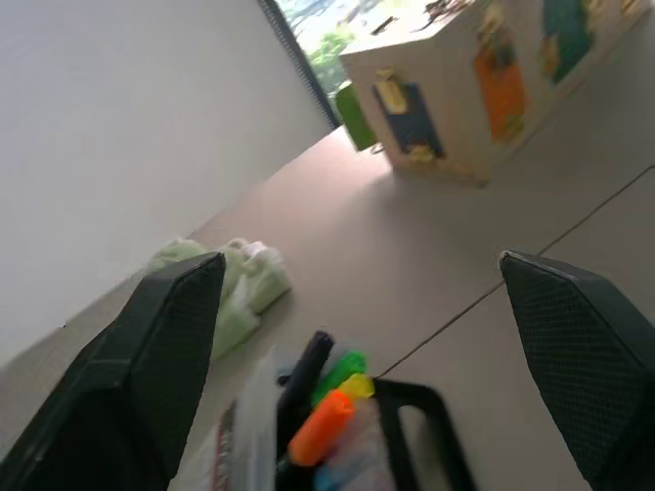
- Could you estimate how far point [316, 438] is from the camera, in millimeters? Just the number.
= 145
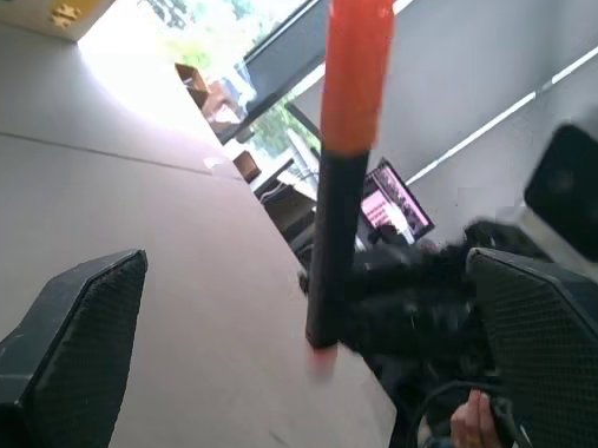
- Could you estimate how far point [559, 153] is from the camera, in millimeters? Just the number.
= 177
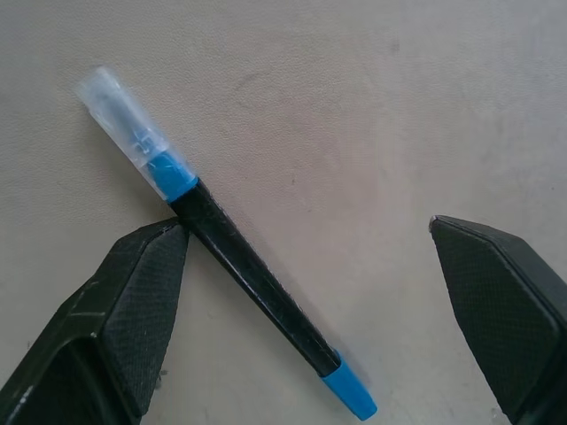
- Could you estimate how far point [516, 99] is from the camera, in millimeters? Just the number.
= 127
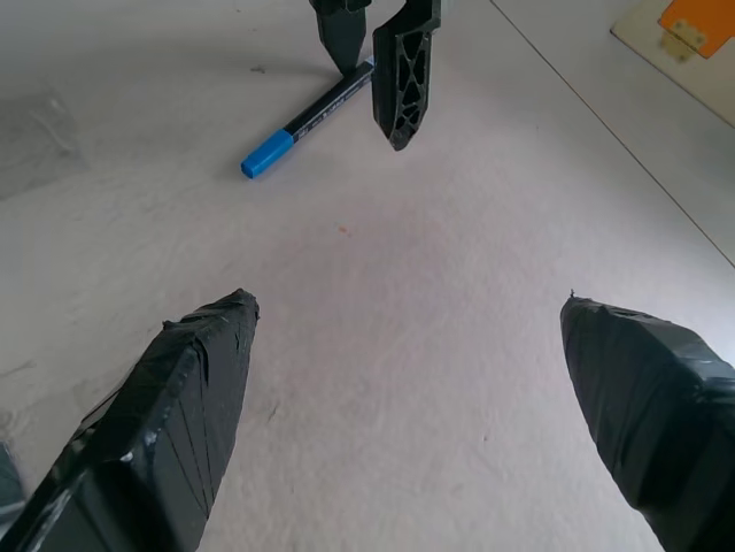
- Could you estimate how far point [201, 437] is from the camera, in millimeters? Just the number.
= 71
